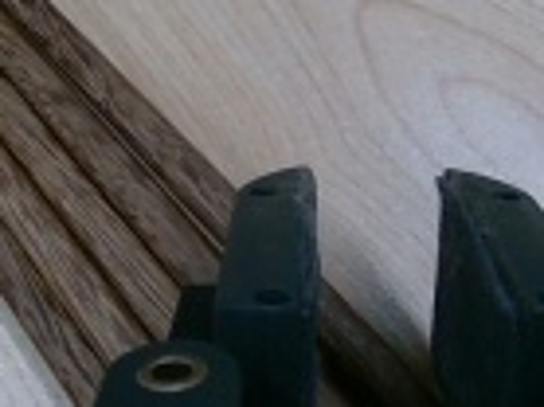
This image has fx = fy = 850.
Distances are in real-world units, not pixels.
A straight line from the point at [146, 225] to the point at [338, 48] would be 0.04 meters long.
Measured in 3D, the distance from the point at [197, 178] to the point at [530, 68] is 0.06 meters.
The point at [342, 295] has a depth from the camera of 0.12 meters.
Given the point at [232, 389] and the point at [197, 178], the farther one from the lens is the point at [197, 178].
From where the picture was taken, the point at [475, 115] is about 0.13 meters away.
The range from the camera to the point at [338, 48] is 0.14 meters.
